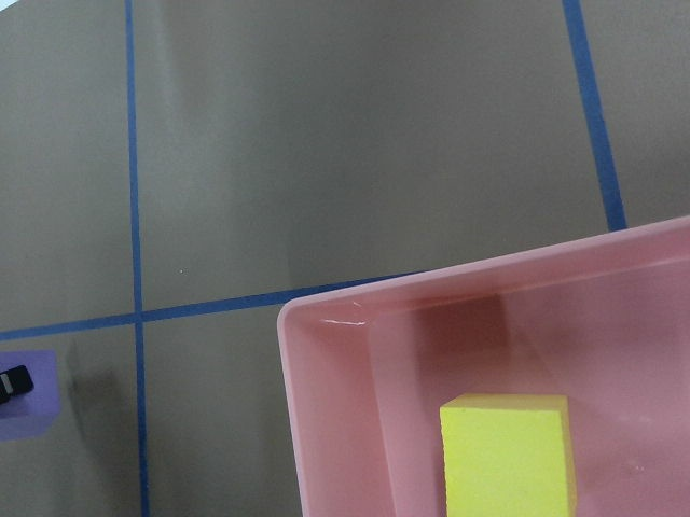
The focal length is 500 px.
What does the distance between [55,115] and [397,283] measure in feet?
1.615

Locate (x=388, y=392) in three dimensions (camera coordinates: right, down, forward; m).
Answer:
(0.031, 0.097, 0.353)

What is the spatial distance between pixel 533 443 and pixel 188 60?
0.433m

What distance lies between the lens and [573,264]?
0.258 m

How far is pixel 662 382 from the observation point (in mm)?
283

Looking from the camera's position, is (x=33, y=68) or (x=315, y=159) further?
(x=33, y=68)

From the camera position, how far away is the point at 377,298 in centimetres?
29.0

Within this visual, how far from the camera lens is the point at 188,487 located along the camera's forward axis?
16.88 inches

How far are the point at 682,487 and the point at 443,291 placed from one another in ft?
0.556

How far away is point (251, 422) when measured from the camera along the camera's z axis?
1.331ft

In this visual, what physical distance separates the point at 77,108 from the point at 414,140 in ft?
1.279

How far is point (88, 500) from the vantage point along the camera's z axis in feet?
1.573

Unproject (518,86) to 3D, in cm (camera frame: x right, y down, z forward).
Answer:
(11.7, -11.5, 33.6)

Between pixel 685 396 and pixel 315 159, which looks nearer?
pixel 685 396

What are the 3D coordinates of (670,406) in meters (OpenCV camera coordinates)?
(0.184, 0.085, 0.280)

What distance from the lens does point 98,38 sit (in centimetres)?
53.2

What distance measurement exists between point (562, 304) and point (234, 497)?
297mm

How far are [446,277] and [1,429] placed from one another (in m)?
0.424

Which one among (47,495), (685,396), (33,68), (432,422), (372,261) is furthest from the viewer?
(33,68)

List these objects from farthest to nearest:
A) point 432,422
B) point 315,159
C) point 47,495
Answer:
point 47,495
point 315,159
point 432,422

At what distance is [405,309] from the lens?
350mm

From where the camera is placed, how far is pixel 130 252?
1.583 feet
